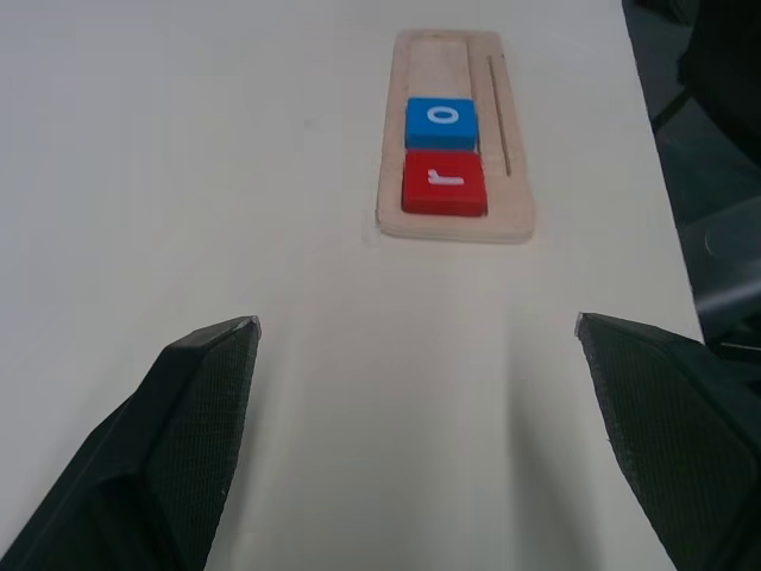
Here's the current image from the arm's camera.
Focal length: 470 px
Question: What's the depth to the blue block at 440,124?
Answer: 20.0 cm

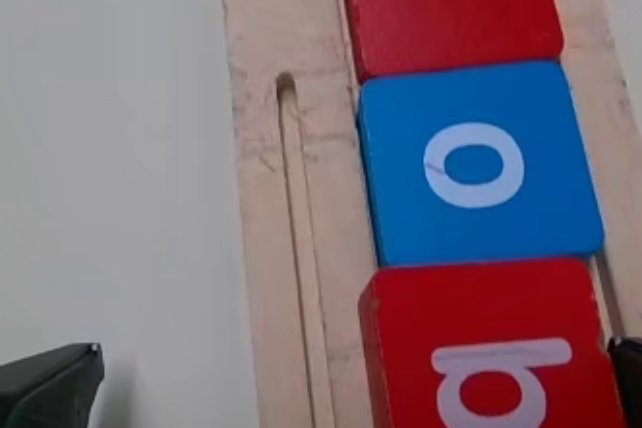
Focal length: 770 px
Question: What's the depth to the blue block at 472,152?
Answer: 11.0 cm

